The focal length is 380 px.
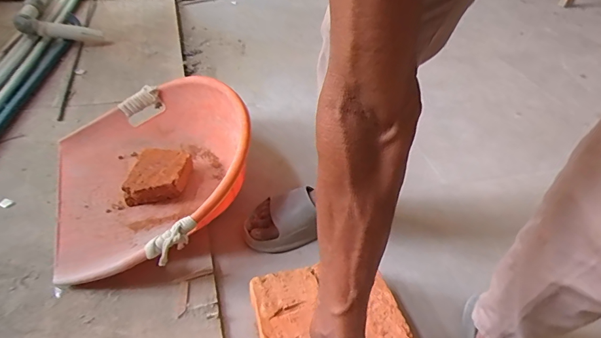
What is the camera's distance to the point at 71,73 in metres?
1.033

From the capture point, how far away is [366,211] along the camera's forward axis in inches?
12.23

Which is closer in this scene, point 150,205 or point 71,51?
point 150,205

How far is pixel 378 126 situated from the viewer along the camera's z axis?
0.289m

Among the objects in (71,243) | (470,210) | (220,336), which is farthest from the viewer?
(470,210)

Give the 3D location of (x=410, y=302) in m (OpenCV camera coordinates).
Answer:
(0.193, 0.234, 0.664)

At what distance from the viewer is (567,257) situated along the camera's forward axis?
1.291ft

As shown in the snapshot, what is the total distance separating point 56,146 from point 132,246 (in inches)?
13.56

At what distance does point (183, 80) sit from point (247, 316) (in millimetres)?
516

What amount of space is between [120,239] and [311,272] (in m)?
0.352

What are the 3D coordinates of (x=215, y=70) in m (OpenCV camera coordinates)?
(-0.262, -0.304, 1.172)

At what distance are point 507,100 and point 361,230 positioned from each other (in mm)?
1163

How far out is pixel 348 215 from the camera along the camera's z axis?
12.32 inches

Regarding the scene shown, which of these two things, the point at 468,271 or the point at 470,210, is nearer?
the point at 468,271

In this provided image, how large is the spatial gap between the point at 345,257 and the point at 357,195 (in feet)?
0.204

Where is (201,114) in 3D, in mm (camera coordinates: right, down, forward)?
(-223, -122, 860)

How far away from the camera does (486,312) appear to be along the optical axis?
1.706 feet

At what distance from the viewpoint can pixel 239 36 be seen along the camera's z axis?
1.379m

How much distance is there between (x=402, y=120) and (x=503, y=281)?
1.083 feet

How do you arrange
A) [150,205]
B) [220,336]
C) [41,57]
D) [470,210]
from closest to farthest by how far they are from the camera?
[220,336] < [150,205] < [470,210] < [41,57]

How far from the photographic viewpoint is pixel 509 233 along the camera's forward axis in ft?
2.671

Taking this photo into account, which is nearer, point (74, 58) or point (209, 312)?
point (209, 312)

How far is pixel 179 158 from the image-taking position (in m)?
0.780
